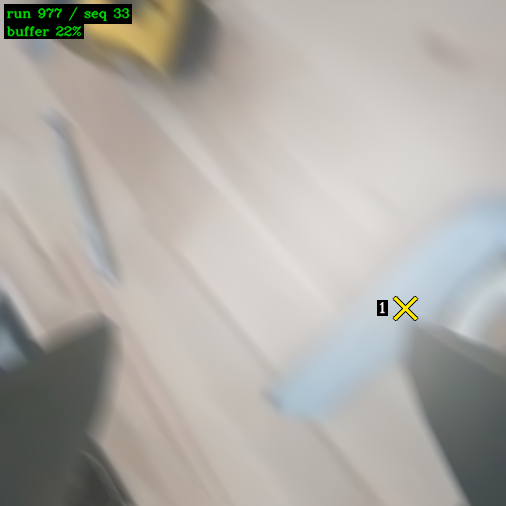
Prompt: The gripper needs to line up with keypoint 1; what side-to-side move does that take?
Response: right 7.4 cm

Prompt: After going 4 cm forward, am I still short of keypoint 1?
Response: yes

